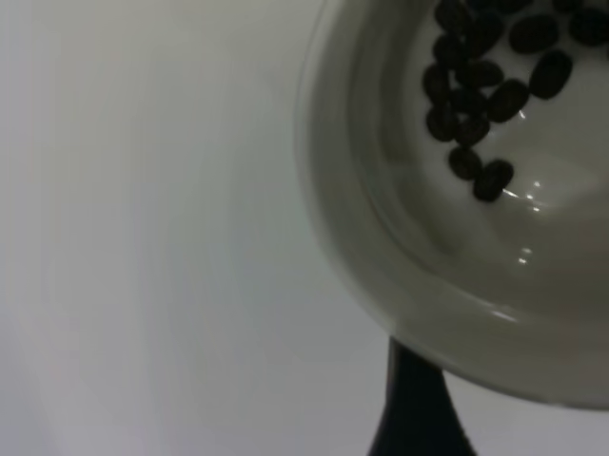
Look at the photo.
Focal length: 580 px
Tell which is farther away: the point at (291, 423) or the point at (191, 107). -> The point at (291, 423).
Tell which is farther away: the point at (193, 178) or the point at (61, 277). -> The point at (61, 277).
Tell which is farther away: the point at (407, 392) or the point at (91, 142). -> The point at (91, 142).
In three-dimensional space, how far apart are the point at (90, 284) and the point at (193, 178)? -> About 0.087 m.
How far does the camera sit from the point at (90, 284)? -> About 0.277 m.
